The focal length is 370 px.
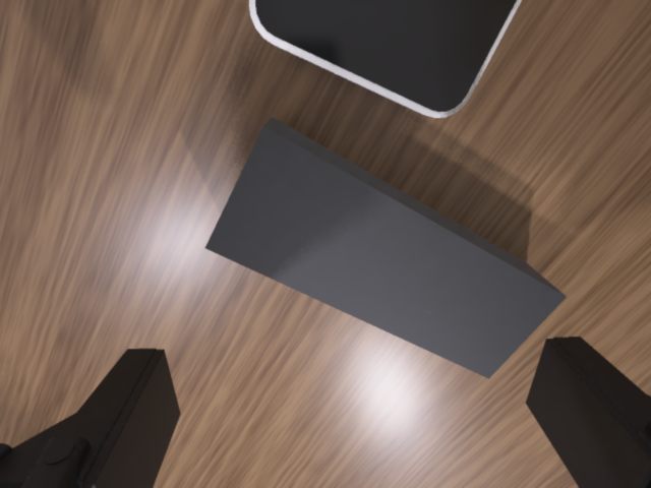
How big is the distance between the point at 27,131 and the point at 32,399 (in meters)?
0.129

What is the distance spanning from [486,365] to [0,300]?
0.658 ft

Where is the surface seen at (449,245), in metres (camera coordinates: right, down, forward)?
(0.041, 0.001, 0.122)

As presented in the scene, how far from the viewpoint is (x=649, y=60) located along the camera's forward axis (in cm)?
12.6

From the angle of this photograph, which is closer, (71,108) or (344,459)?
(71,108)

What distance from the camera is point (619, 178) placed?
0.143 meters

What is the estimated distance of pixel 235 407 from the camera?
0.184m

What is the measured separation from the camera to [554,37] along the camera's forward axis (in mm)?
122

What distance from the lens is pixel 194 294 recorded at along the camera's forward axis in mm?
157

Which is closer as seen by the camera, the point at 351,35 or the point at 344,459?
the point at 351,35

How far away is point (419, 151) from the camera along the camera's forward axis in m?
0.136

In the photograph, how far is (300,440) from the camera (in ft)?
0.642

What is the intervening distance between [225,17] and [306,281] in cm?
8.8

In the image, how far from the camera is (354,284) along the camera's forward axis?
0.416ft

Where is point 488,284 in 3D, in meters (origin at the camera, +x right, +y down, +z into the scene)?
(0.057, 0.014, 0.129)

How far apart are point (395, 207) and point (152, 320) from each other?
11.7 cm
